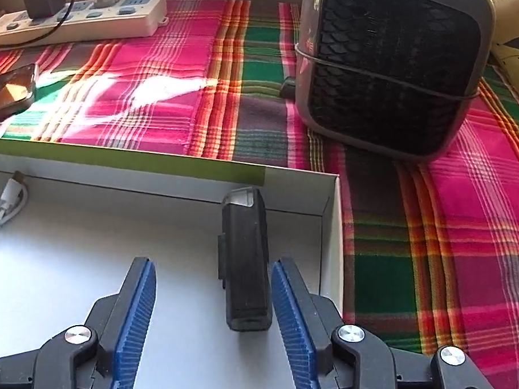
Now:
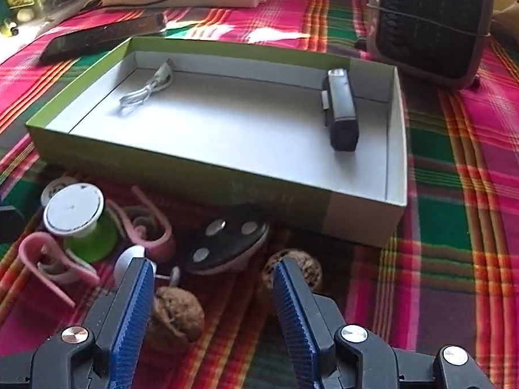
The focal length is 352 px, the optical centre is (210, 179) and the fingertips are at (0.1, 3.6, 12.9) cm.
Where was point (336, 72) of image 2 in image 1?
[242, 196]
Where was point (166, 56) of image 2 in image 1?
[18, 161]
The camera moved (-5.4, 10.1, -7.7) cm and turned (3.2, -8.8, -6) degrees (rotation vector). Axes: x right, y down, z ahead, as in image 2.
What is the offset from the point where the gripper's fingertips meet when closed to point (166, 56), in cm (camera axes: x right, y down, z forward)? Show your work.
Same point in image 1: (18, 161)
Lens distortion: large, but it has little effect on this depth
Without the rotation = (18, 161) rotated by (-3.2, 8.8, 6) degrees = (85, 165)
Parallax in y = 165 − 56 = 109 px
Pixels from centre = 165 − 179 = -14 px
Depth = (focal length × move down − pixels from centre × move ahead) ÷ parallax = (352 × 10.1 − (-14) × (-7.7)) ÷ 109 = (3555.2 − 107.8) ÷ 109 = 3447.4 ÷ 109 = 31.6 cm
Right of the camera ≈ -4.2 cm
Down from the camera ≈ -11.6 cm
From the fingertips = (right, down, depth) − fingertips = (-4.2, -11.6, 31.6) − (0.1, 3.6, 12.9) = (-4.3, -15.2, 18.7) cm
Is that point where the fingertips would close? no
